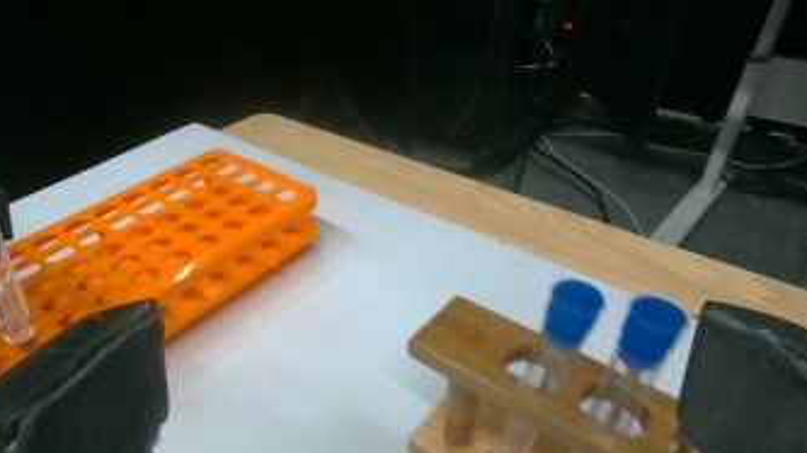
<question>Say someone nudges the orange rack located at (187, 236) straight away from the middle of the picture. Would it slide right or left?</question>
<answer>Left</answer>
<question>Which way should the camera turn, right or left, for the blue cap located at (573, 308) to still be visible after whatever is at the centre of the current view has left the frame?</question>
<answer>Right</answer>
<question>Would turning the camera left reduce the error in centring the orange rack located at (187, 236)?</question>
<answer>Yes</answer>
